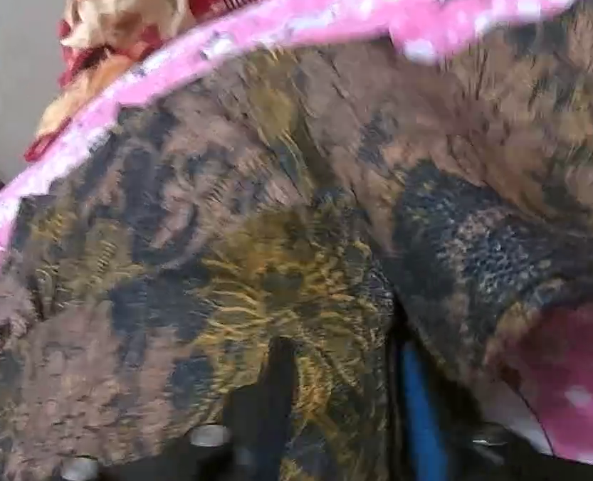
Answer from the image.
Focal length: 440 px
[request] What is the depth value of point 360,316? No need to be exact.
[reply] About 14 centimeters.
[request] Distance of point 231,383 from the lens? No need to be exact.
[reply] About 16 centimeters.
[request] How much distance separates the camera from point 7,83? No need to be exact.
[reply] About 126 centimeters.
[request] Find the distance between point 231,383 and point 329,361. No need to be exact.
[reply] About 4 centimeters.
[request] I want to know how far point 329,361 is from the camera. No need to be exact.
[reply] About 14 centimeters.
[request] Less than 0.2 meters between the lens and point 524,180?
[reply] Yes.
